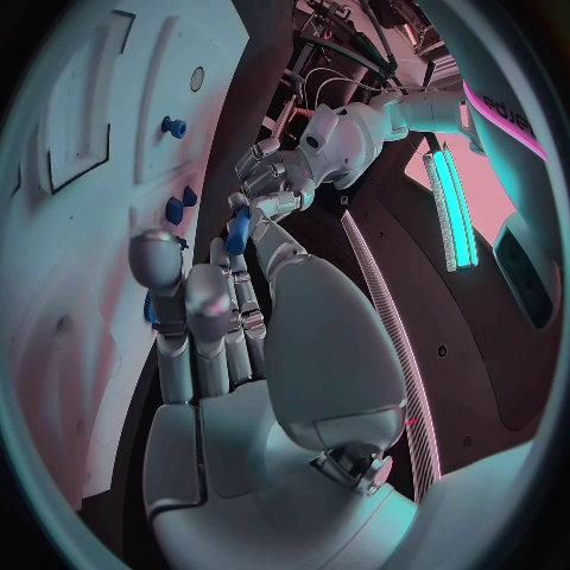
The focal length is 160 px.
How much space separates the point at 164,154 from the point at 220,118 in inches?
5.52

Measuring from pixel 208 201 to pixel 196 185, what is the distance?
128mm

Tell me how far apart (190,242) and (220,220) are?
0.31 metres

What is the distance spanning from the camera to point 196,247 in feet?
1.25

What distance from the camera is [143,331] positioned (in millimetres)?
187

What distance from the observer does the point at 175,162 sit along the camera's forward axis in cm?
13.3

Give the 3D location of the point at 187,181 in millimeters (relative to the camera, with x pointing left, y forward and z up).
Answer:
(129, 179, 113)

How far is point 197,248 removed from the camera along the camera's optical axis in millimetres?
397

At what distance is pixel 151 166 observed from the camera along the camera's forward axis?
0.10 meters

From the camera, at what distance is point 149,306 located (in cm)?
17.8

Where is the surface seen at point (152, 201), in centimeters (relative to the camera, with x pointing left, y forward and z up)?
(13.2, 12.4, 6.8)

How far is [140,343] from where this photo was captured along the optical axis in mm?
184

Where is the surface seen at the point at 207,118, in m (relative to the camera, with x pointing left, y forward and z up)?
(0.098, 0.153, 0.175)

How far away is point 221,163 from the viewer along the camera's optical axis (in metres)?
0.31

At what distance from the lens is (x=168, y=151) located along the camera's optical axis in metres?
0.11
